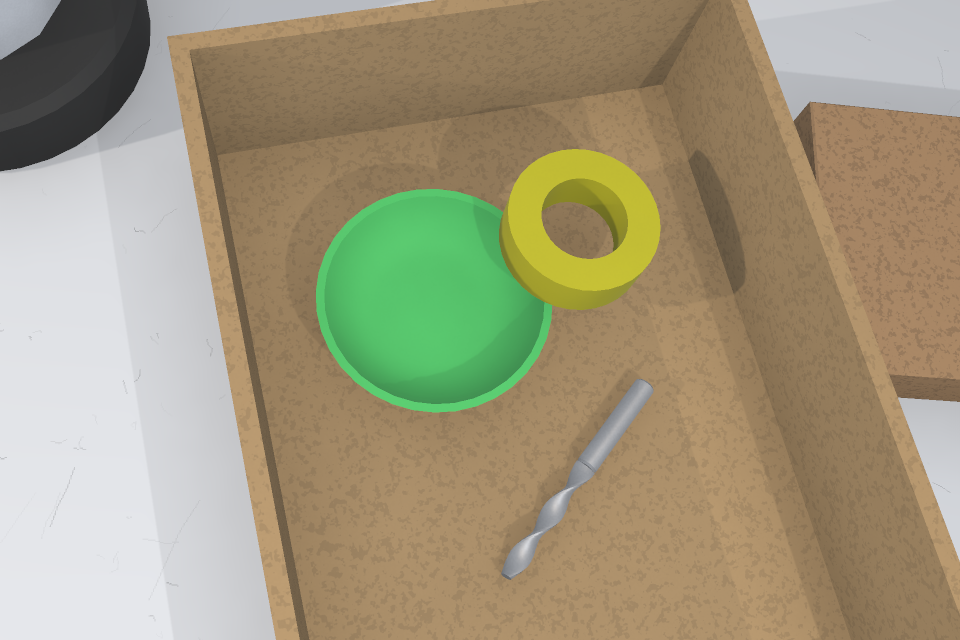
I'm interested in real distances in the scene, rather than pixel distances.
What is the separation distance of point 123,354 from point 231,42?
4.74 inches

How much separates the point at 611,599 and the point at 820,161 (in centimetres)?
18.6

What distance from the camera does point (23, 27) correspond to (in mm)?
350

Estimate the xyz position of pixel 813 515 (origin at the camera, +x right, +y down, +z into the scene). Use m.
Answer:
(0.124, 0.073, 0.367)

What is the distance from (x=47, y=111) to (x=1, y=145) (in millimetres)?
22

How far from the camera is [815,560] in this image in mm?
366

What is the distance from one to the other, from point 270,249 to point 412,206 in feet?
0.187

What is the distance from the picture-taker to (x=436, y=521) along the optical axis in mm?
353

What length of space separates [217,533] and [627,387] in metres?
0.159

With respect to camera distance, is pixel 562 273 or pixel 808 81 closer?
pixel 562 273

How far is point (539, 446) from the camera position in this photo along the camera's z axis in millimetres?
366

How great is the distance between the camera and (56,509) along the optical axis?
341mm

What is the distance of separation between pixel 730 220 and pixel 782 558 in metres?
0.129

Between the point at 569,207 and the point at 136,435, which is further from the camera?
the point at 569,207

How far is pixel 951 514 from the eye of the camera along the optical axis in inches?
15.00

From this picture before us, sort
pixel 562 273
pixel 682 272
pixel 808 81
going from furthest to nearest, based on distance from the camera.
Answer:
pixel 808 81 > pixel 682 272 > pixel 562 273

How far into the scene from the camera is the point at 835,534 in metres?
0.354

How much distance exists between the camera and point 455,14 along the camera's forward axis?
337 mm

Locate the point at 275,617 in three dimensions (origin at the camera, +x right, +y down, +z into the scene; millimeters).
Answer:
(-55, 81, 268)

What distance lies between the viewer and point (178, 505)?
0.346 m

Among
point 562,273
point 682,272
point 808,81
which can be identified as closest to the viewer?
point 562,273

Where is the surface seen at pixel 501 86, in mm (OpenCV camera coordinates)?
(8, -92, 391)
